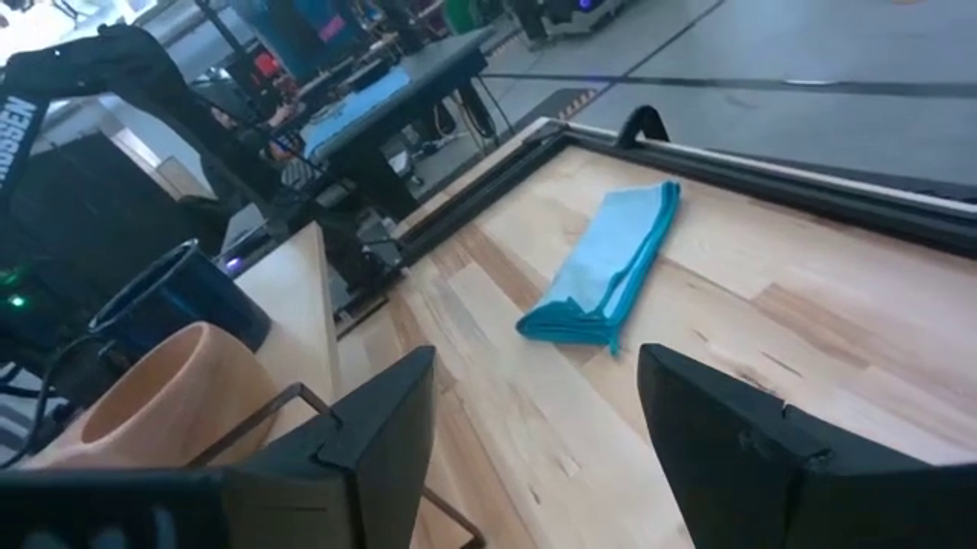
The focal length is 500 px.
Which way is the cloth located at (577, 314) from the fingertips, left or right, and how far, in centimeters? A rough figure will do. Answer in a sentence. To line the gripper up with the cloth located at (577, 314), it needs to move 6 cm right.
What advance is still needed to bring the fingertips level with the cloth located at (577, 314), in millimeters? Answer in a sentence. Measured along the approach axis, the fingertips are short of the cloth located at (577, 314) by 291 mm.
